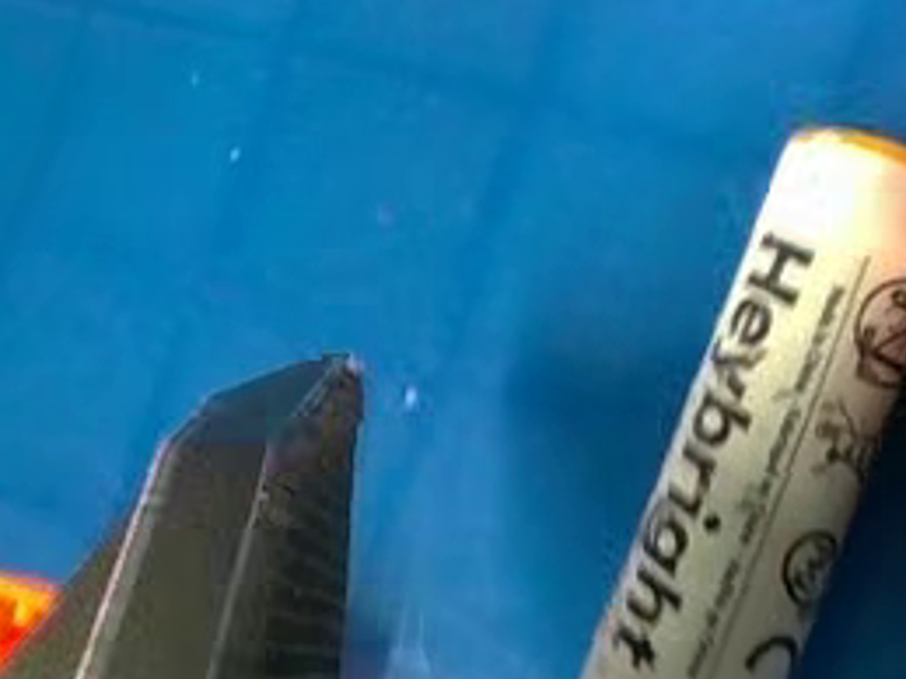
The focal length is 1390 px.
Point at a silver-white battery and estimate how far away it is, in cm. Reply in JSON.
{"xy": [767, 463], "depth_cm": 9.9}
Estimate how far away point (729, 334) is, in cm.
10.3
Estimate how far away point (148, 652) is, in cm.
6.8
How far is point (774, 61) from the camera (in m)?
0.118
